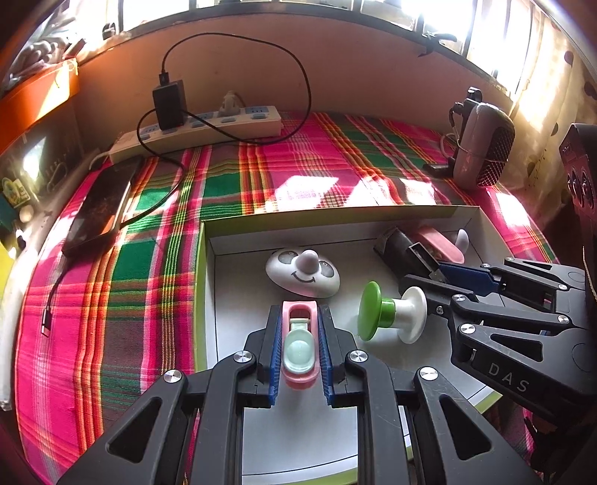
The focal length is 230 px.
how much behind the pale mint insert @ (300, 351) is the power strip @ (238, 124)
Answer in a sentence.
The offset in depth of the power strip @ (238, 124) relative to the pale mint insert @ (300, 351) is 15.6 cm.

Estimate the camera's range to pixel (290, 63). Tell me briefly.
The z-distance from the camera to pixel (290, 63) is 29.2 cm.

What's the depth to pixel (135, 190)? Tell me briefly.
The depth of pixel (135, 190) is 20.1 cm.

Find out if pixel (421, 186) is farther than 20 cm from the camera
yes

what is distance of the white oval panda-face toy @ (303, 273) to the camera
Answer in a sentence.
The white oval panda-face toy @ (303, 273) appears at a camera distance of 12.6 cm.

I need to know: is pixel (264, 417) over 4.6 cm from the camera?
yes

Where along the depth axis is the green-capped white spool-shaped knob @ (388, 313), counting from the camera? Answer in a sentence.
The estimated depth of the green-capped white spool-shaped knob @ (388, 313) from the camera is 11.2 cm.

